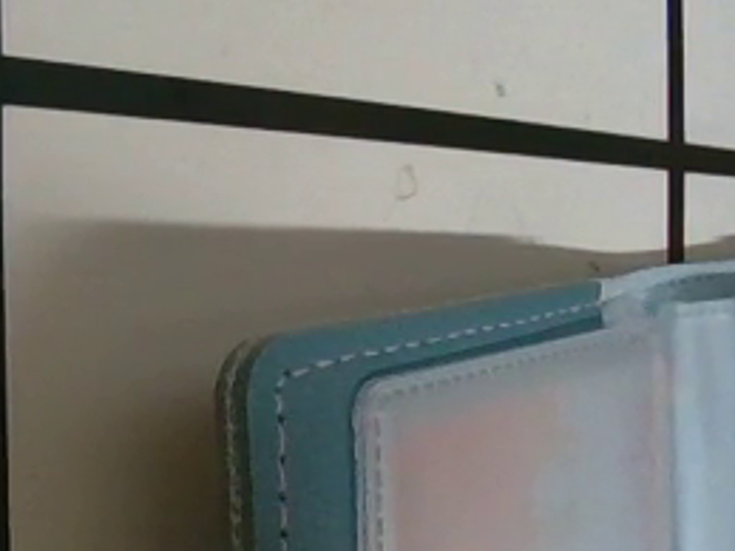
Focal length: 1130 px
[request] I want the one farther from the camera, the point at (x=290, y=58) or the point at (x=722, y=487).
[reply] point at (x=722, y=487)
[request] From this vantage point, how far off is the open teal card holder at pixel (x=634, y=512) (meters)? Number only.
[reply] 0.126
[request] What's the difference between how far the point at (x=509, y=248) is and how far the point at (x=234, y=83) is from the camera (meters)? Number only.
[reply] 0.027
[request] From the camera, how far is the point at (x=472, y=367) (meters)? Number only.
[reply] 0.105
[request] For this image, determine the depth of the point at (x=339, y=157). In meters, please. Number only.
[reply] 0.114
[request] What depth does the camera see the point at (x=583, y=58) at (meters)? Number only.
[reply] 0.142
